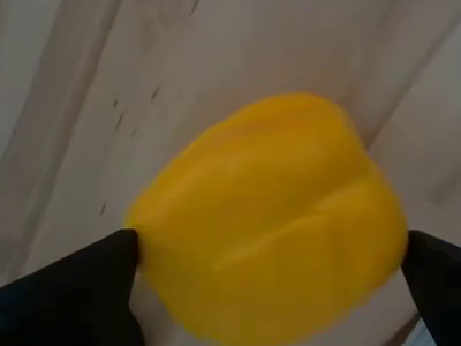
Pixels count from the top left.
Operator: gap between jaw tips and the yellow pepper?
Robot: 18 mm
